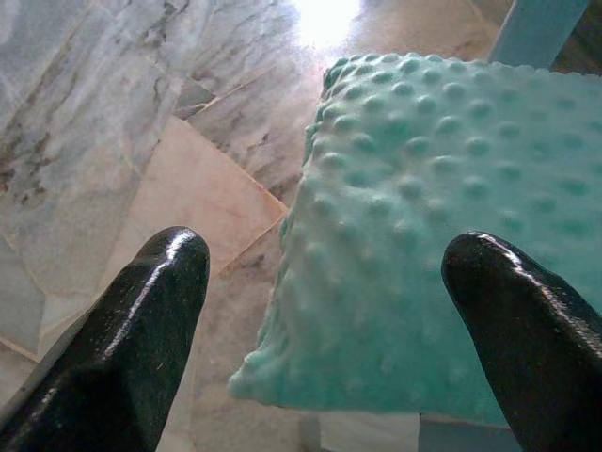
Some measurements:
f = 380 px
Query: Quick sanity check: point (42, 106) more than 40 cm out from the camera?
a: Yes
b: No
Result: a: Yes
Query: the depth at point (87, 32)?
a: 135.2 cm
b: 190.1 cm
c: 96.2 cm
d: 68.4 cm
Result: c: 96.2 cm
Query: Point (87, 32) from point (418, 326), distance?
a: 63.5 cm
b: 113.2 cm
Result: b: 113.2 cm
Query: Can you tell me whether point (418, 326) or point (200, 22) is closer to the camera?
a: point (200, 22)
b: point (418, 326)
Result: b: point (418, 326)
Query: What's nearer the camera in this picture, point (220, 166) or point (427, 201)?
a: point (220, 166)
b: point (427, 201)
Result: b: point (427, 201)
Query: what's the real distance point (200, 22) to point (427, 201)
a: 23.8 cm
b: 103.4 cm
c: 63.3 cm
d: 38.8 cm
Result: b: 103.4 cm
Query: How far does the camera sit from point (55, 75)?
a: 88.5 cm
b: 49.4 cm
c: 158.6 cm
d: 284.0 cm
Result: a: 88.5 cm
